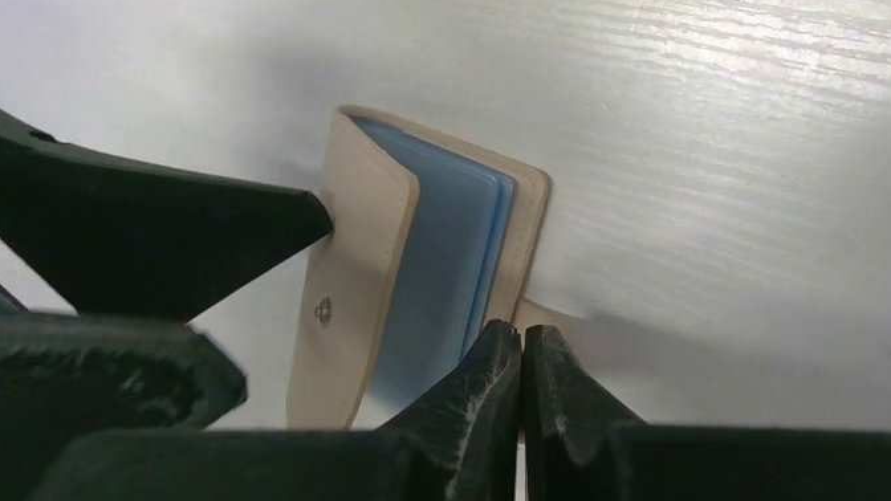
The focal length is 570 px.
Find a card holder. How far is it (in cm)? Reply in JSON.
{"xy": [418, 269], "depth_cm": 19.2}
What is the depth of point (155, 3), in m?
0.26
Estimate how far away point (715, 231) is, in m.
0.15
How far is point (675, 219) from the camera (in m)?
0.15
